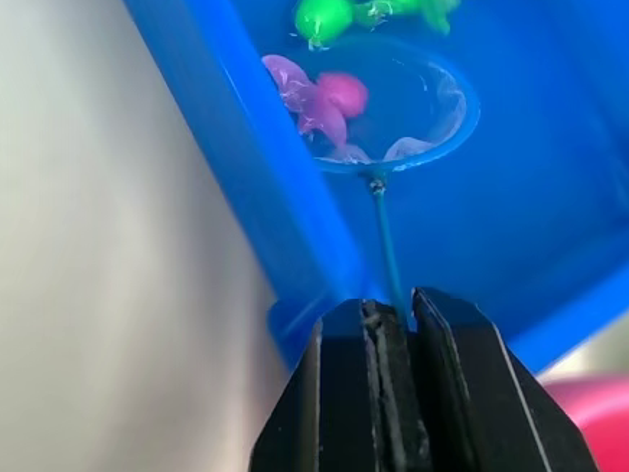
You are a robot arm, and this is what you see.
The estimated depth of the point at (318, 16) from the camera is 20 cm.
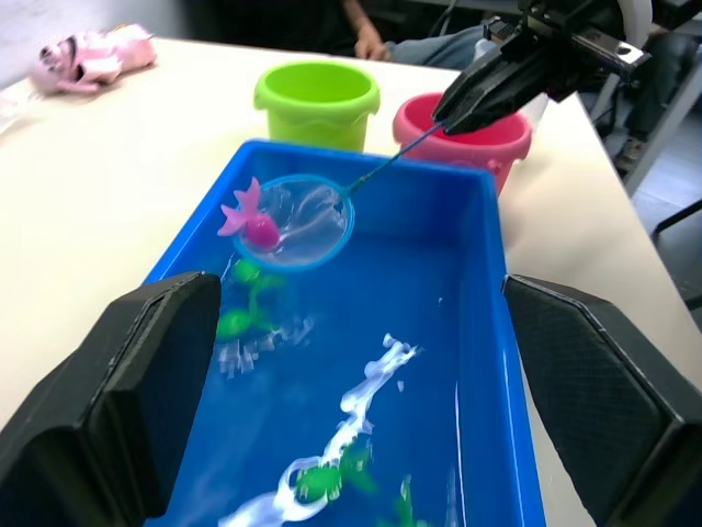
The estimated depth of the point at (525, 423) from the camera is 16 cm.
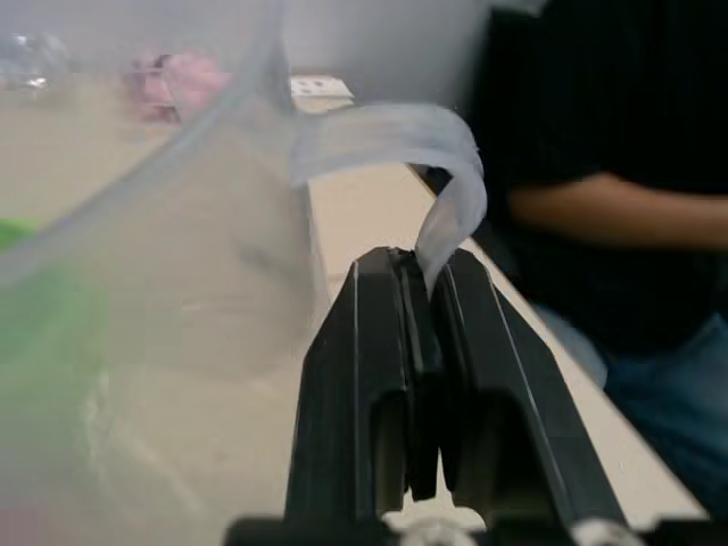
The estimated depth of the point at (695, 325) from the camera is 75 cm.
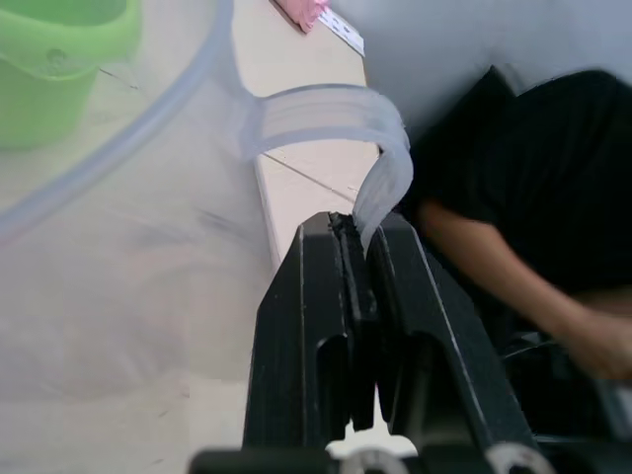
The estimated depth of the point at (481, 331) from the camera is 6 cm.
